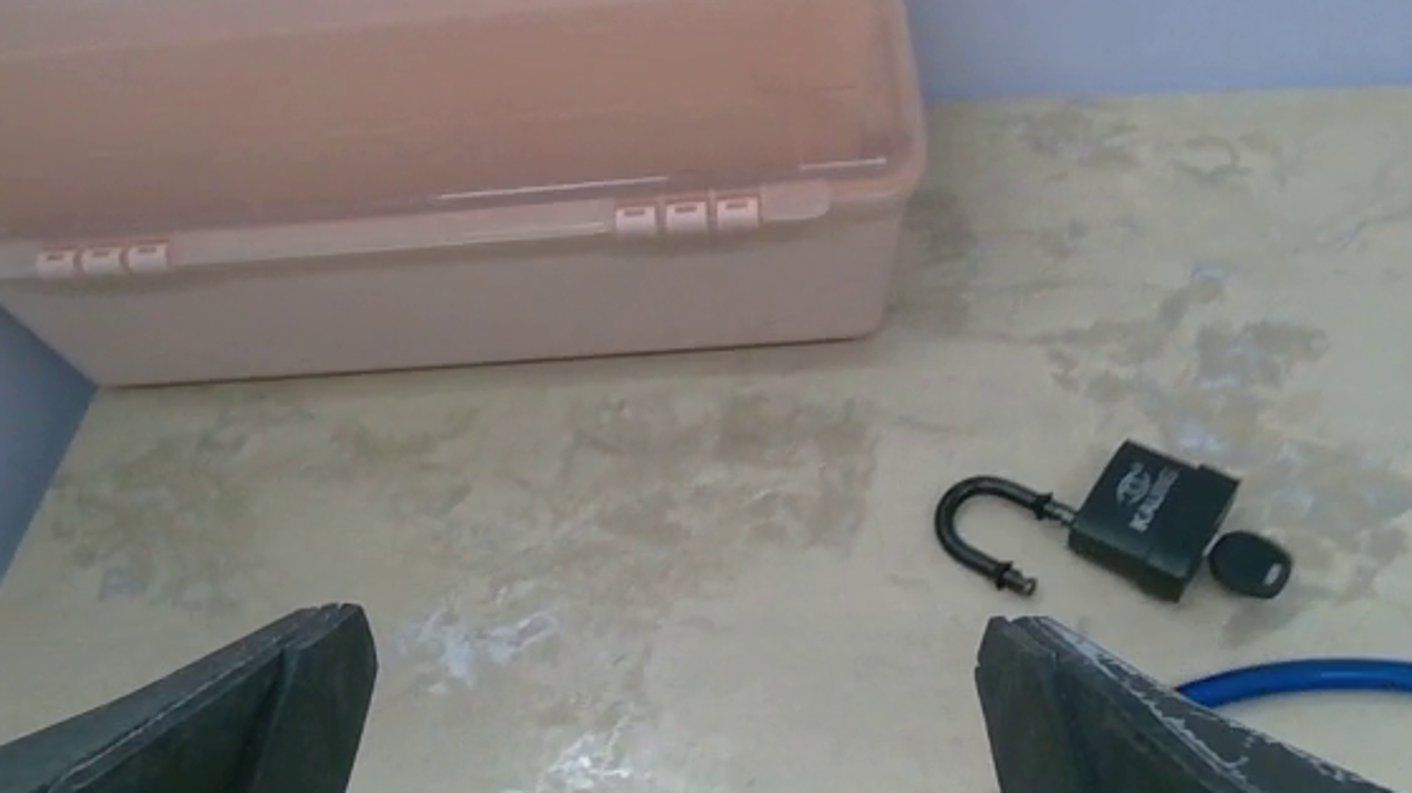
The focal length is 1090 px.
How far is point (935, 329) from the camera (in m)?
0.524
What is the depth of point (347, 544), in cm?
48.8
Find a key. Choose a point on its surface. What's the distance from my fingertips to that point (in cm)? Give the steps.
Where the fingertips would meet: at (674, 635), depth ≈ 14.8 cm
Key: at (1251, 569), depth ≈ 41.6 cm
Forward = object depth − fingertip depth = 41.6 − 14.8 = 26.8 cm
Right of the fingertips ≈ 20.8 cm
Down from the fingertips ≈ 2.0 cm
Distance = √(forward² + right² + down²) = √(26.8² + 20.8² + 2.0²) = 34.0 cm
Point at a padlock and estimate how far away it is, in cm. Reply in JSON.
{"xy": [1153, 521], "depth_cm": 42.3}
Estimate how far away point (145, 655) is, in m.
0.466
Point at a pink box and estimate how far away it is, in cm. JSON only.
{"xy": [377, 97], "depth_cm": 39.8}
